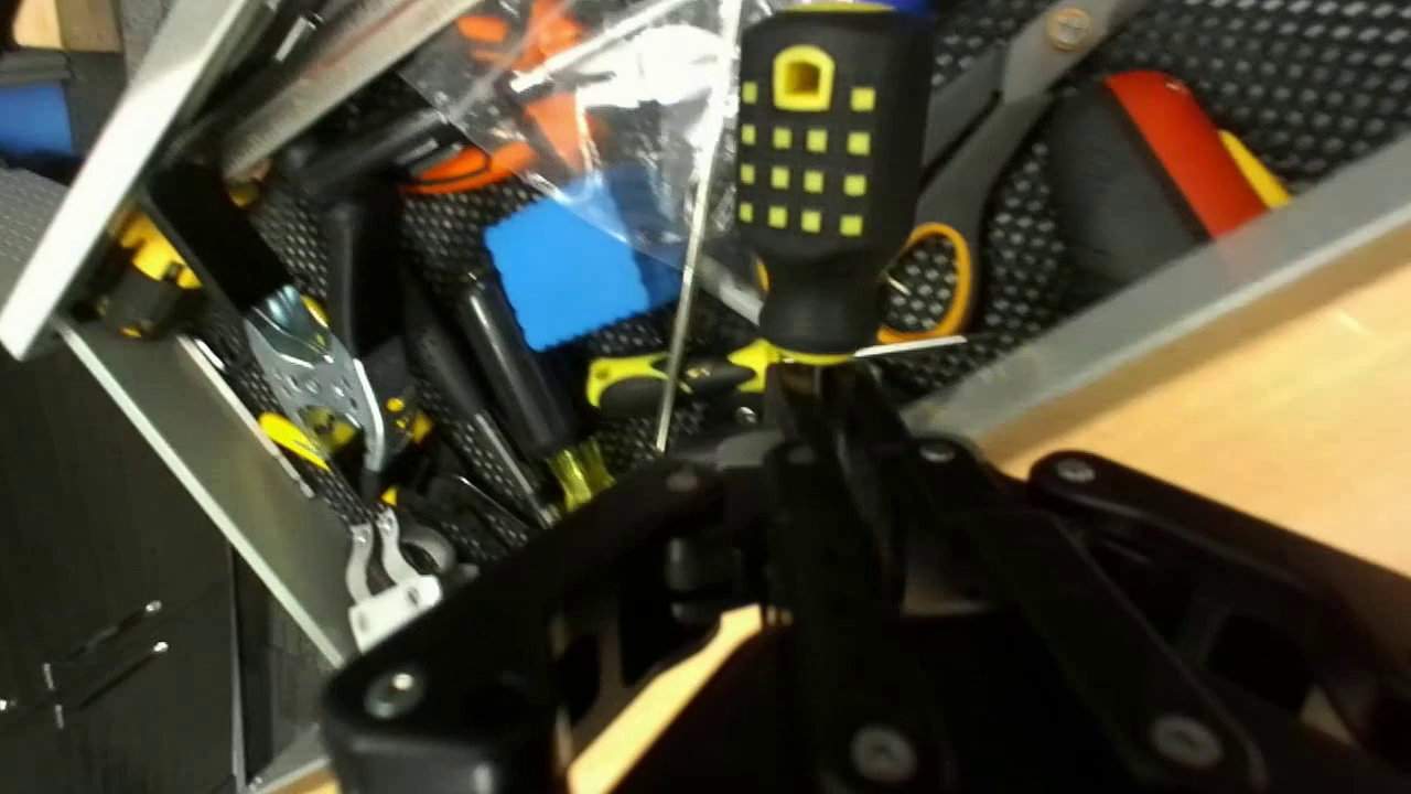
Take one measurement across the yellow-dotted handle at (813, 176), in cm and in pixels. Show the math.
True size ≈ 3.1 cm
Endpoints: (737, 171), (918, 185)
Size in pixels = √((918 − 737)² + (185 − 171)²) = 182 px
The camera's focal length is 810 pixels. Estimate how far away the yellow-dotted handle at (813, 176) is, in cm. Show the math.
Depth = focal length × true size ÷ size in pixels = 810 × 3.1 ÷ 182 = 13.8 cm
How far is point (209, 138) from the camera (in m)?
0.32
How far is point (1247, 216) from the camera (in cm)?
20.8
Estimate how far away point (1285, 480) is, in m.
0.14
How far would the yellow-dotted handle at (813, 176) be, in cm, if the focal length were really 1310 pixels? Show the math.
Depth = focal length × true size ÷ size in pixels = 1310 × 3.1 ÷ 182 = 22.3 cm
